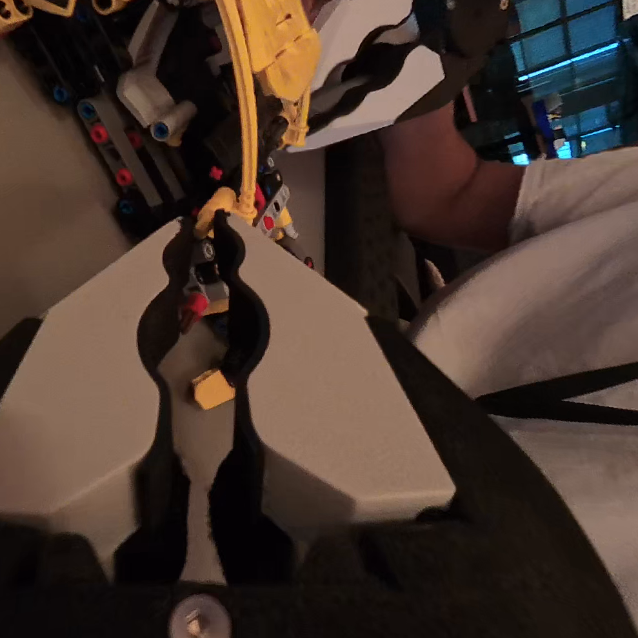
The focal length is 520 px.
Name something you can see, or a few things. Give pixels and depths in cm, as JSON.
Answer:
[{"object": "thin yellow hose", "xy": [248, 77], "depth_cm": 13.2}]

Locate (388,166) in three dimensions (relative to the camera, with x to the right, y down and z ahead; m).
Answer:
(0.056, -0.143, 0.484)

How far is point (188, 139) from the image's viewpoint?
16.2 centimetres

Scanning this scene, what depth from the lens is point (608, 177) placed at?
1.562 feet

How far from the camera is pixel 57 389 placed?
7.5 cm

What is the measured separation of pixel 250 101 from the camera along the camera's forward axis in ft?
0.444

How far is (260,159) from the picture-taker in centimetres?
15.8

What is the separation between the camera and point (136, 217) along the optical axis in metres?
0.161

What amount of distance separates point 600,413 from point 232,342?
12.56 inches

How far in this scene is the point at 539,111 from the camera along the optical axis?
15.136 feet

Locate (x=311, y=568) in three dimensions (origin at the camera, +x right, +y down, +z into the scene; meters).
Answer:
(-0.002, 0.027, 0.062)

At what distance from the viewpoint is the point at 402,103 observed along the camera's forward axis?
272mm
